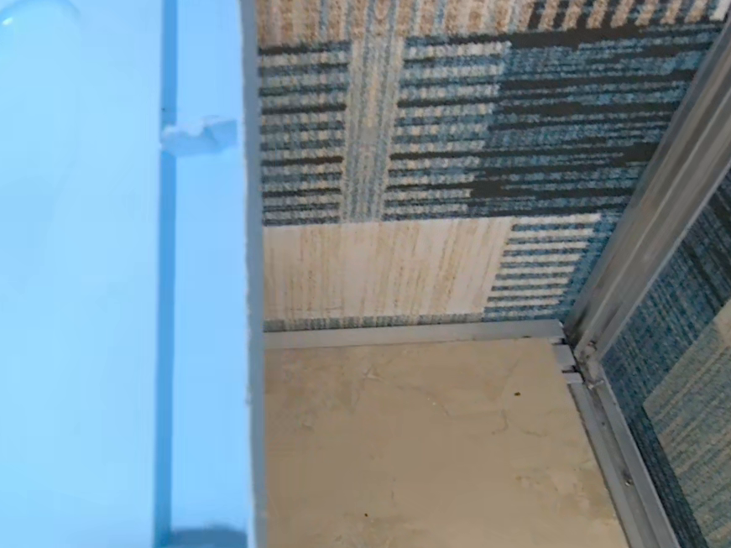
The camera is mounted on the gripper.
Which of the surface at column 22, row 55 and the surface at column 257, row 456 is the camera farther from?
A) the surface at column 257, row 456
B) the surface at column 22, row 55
B) the surface at column 22, row 55
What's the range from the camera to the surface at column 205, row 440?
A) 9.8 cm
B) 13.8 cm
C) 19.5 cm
A) 9.8 cm
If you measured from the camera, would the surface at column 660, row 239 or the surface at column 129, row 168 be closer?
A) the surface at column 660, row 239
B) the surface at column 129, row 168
B) the surface at column 129, row 168
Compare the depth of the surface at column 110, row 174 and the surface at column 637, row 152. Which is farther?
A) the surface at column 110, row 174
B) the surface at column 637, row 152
B) the surface at column 637, row 152
